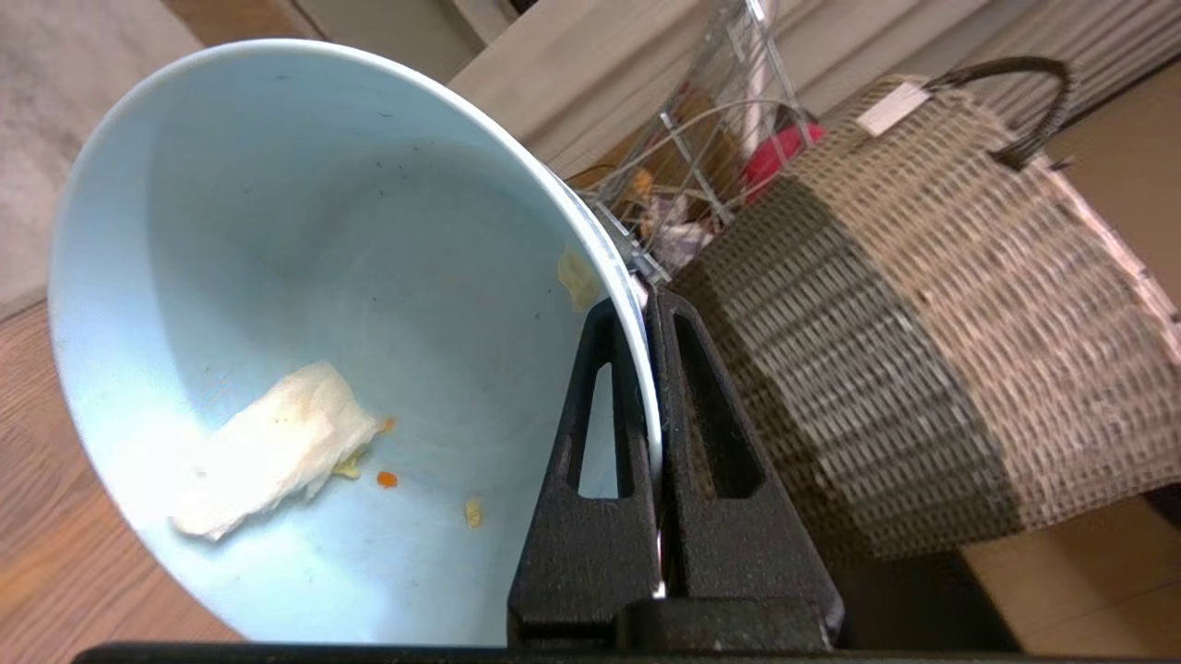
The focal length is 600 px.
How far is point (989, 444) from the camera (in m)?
0.444
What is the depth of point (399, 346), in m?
0.156
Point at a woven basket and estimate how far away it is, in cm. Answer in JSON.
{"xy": [904, 333], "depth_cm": 45.2}
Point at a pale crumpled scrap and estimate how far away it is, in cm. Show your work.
Pixel: (271, 447)
Edges: (233, 417), (295, 492)
Apparent size = sqrt((295 - 233)^2 + (492 - 417)^2) = 97 px
Physical size ≈ 2.2 cm
Depth = focal length * physical size / apparent size = 600 * 2.2 / 97 = 13.6 cm
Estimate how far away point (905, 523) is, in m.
0.494
